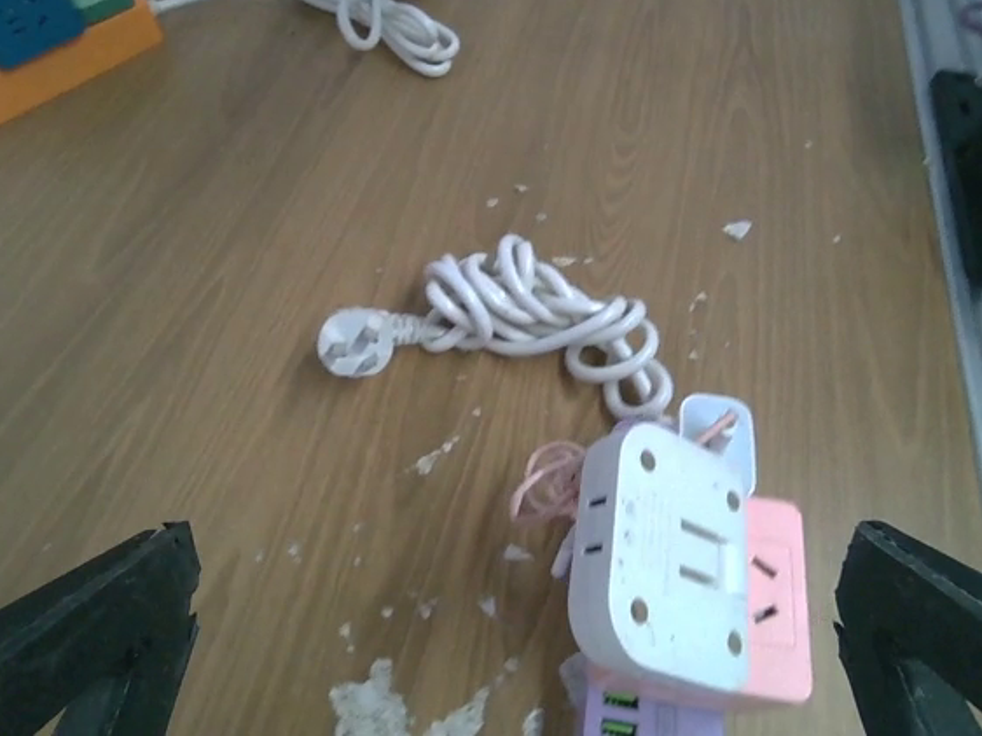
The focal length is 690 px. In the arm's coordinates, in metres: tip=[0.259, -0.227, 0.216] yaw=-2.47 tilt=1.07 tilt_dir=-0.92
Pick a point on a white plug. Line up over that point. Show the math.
White plug: at (357, 334)
Where the gripper would land: (501, 724)
Error right in the picture ≈ -0.067 m
Error up in the picture ≈ 0.154 m
Picture right, in the arm's axes = (cos(yaw), sin(yaw)) = (cos(-2.47), sin(-2.47)) = (-0.783, -0.622)
Picture up, in the arm's axes = (-sin(yaw), cos(yaw)) = (0.622, -0.783)
Move = error right · picture right + error up · picture up = -0.067 · (-0.783, -0.622) + 0.154 · (0.622, -0.783) = (0.148, -0.079) m
New position = tip + move = (0.259, -0.227) + (0.148, -0.079) = (0.407, -0.306) m
Length of the move = √(0.148² + (-0.079)²) = 0.168 m
Lined up before moving (within 0.02 m)? 0.168 ≥ 0.02, so no
